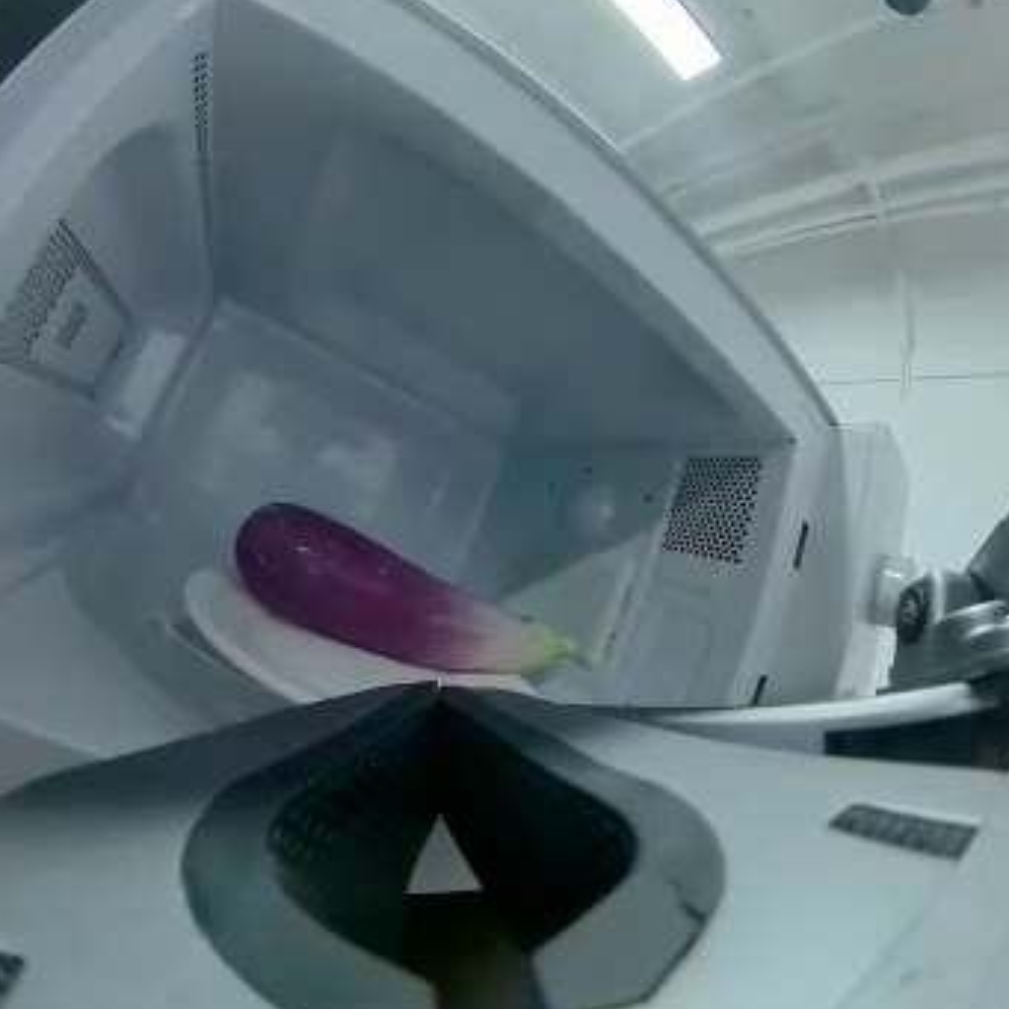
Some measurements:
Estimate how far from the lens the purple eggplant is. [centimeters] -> 15.9cm.
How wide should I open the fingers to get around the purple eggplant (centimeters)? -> 3.6cm.
